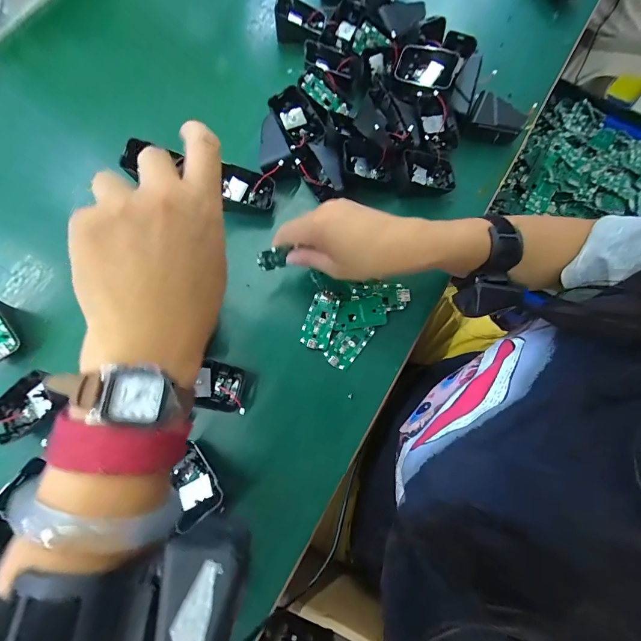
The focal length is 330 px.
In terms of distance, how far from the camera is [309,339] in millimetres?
354

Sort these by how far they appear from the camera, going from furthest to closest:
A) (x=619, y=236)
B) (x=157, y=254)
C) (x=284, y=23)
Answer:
1. (x=284, y=23)
2. (x=619, y=236)
3. (x=157, y=254)

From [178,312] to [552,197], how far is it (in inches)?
28.57

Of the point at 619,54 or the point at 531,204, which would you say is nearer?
the point at 531,204

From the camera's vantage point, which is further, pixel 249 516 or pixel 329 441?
pixel 329 441

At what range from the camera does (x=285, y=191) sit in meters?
0.418

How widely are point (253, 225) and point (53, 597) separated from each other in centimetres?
35.5

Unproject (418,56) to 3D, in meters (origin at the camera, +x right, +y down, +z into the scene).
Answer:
(0.120, -0.324, 0.410)

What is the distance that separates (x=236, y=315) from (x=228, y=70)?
807mm

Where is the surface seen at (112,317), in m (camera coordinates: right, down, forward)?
(-0.093, -0.001, 0.150)

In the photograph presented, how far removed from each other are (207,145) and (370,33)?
0.389 meters

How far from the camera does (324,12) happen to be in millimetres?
471

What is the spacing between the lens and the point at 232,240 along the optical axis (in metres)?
0.395

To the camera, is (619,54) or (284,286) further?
(619,54)

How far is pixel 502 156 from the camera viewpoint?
44.9cm

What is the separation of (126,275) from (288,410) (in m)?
0.244

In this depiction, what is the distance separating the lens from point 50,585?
122mm

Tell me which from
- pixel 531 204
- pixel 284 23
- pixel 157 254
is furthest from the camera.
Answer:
pixel 531 204

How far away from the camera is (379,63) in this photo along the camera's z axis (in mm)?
427

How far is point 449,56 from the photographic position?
40.4 centimetres

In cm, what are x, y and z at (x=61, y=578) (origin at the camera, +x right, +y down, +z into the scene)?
(-9.6, 9.5, 12.3)

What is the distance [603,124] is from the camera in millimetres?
670

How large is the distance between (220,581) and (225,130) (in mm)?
1088
